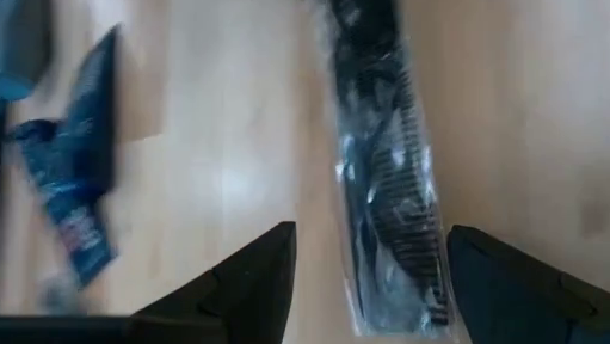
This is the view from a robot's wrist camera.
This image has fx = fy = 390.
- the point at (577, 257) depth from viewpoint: 84 mm
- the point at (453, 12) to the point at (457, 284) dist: 75 mm
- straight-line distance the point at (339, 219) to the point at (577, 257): 67 mm
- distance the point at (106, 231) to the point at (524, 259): 214 mm
